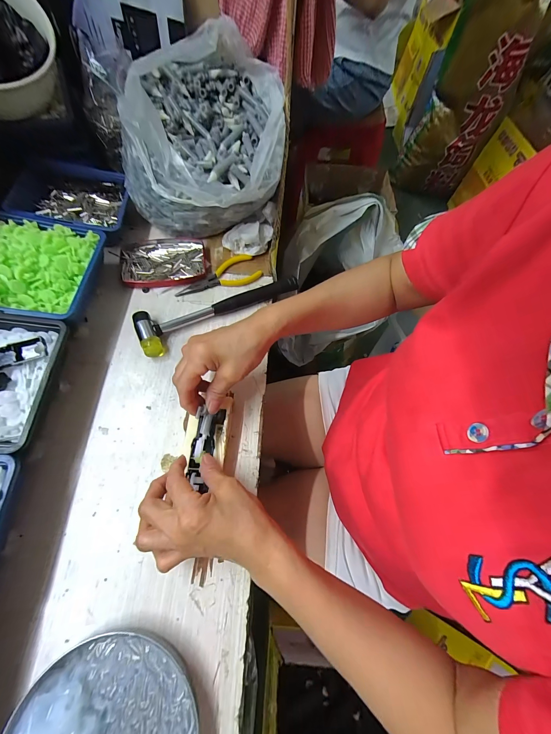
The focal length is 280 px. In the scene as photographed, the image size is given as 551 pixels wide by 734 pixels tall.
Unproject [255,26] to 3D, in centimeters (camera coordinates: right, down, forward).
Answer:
(-2.6, -44.9, 36.7)

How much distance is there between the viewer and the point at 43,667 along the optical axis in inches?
9.36

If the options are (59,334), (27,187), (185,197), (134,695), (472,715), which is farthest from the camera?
(27,187)

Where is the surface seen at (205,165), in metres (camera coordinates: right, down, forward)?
(-0.088, -0.254, 0.351)

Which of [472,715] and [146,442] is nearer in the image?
[472,715]

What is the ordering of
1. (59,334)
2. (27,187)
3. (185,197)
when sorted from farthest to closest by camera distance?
(27,187), (185,197), (59,334)

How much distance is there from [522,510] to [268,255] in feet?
1.310

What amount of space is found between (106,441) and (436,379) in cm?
34.3

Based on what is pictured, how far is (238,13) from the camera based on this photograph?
373 millimetres

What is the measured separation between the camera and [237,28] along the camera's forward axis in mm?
367

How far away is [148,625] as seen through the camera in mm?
255

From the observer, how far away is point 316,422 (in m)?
0.458

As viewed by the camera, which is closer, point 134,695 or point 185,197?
point 134,695

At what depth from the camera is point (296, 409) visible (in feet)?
1.548

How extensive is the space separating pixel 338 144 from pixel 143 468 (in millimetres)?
1313

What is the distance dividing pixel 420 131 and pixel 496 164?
43.2 cm

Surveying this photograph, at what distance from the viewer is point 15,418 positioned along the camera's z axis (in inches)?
11.16

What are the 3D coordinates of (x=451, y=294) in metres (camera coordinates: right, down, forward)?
(0.131, -0.054, 0.208)

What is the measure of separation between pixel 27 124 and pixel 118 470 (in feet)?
1.547

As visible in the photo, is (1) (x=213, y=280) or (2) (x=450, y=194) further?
(2) (x=450, y=194)

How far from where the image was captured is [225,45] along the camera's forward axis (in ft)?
1.225

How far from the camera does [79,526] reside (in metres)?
0.282

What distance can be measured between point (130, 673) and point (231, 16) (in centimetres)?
72.7
